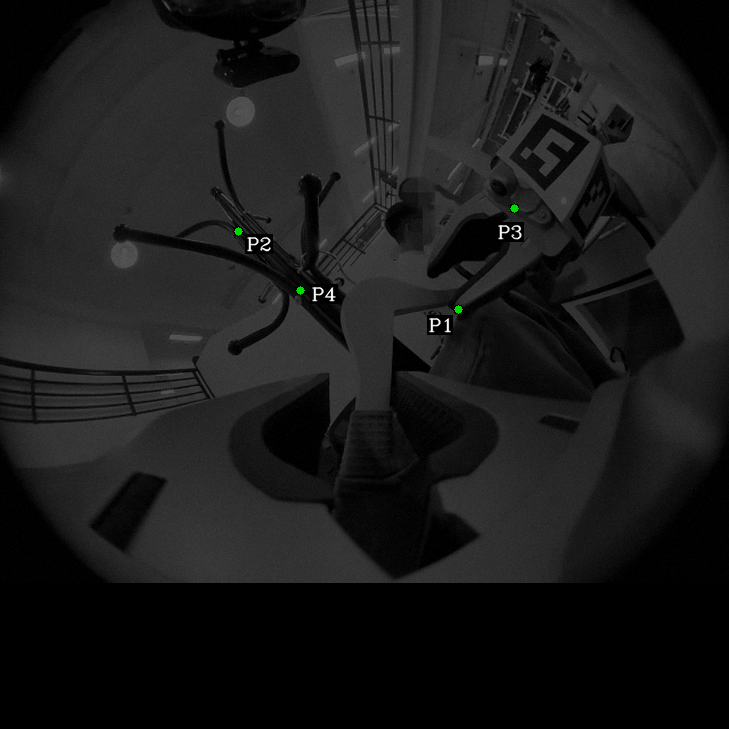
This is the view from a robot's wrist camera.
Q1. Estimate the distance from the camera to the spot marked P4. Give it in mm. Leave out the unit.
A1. 207

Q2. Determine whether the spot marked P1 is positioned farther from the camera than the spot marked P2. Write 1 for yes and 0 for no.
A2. 0

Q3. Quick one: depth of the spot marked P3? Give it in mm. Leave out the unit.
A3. 119

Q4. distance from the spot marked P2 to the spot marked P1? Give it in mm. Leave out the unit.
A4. 353

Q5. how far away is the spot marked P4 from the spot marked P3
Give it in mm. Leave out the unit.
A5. 246

